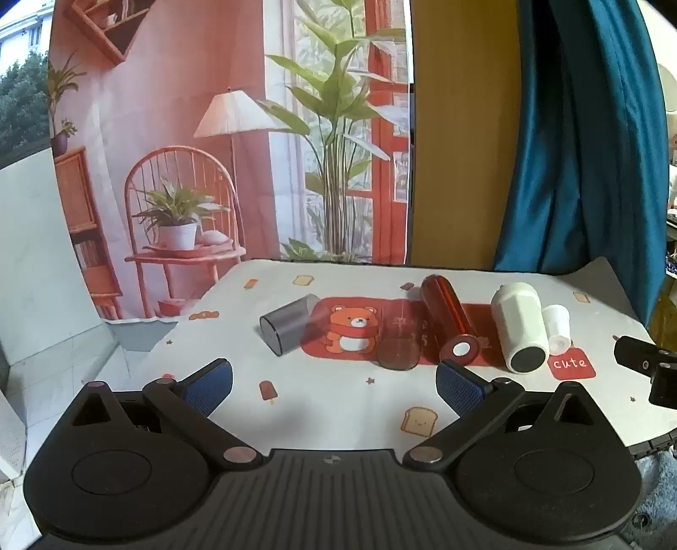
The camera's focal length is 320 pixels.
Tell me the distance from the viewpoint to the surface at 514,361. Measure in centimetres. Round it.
39 cm
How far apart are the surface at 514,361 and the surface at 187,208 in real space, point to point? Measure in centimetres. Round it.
93 cm
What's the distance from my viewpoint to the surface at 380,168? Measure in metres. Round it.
0.84 m
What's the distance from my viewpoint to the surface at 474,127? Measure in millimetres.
634 mm
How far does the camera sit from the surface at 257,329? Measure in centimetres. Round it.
54 cm
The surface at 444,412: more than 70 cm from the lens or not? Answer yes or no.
No
